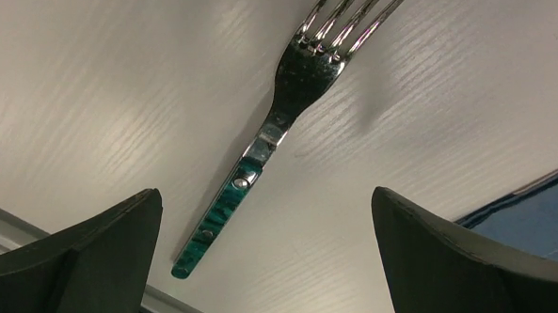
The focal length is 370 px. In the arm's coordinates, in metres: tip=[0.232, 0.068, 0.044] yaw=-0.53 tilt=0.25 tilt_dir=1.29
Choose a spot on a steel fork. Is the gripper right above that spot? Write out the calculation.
Steel fork: pixel (312, 60)
Where the gripper would land: (268, 162)
Gap right in the image ≈ 0.017 m
Gap up in the image ≈ 0.048 m
Image right, in the arm's axes = (cos(yaw), sin(yaw)) = (cos(-0.53), sin(-0.53)) = (0.863, -0.506)
Image up, in the arm's axes = (-sin(yaw), cos(yaw)) = (0.506, 0.863)
Move = gap right · image right + gap up · image up = 0.017 · (0.863, -0.506) + 0.048 · (0.506, 0.863) = (0.039, 0.033) m
Target = tip + move = (0.232, 0.068) + (0.039, 0.033) = (0.271, 0.101) m
Distance to move = √(0.039² + 0.033²) = 0.051 m
Lined up (within 0.02 m)? 0.051 ≥ 0.02, so no
